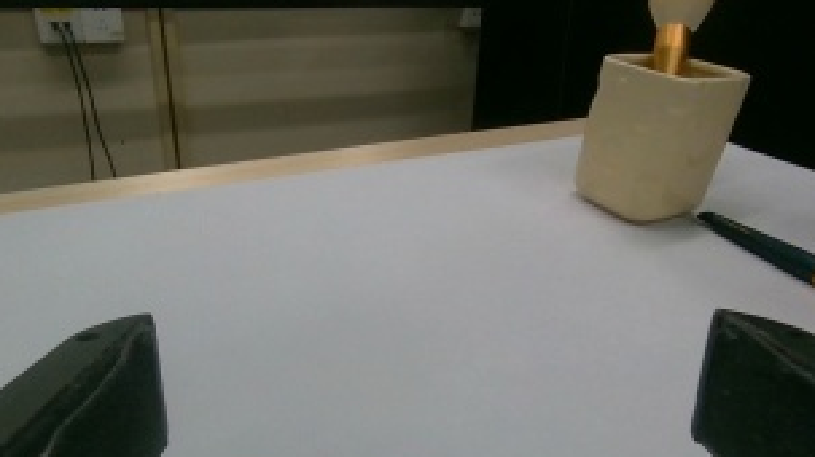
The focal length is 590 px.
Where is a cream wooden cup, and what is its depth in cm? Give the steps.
Location: (663, 116)
Endpoints: (635, 222), (675, 77)
Span in pixels = √((675 − 635)² + (222 − 77)²) = 150 px
Real span ≈ 10.5 cm
Depth = focal length × real span / span in pixels = 590 × 10.5 / 150 = 41.3 cm
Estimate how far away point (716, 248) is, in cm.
42.0
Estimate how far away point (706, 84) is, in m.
0.387
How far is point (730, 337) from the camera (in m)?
0.088
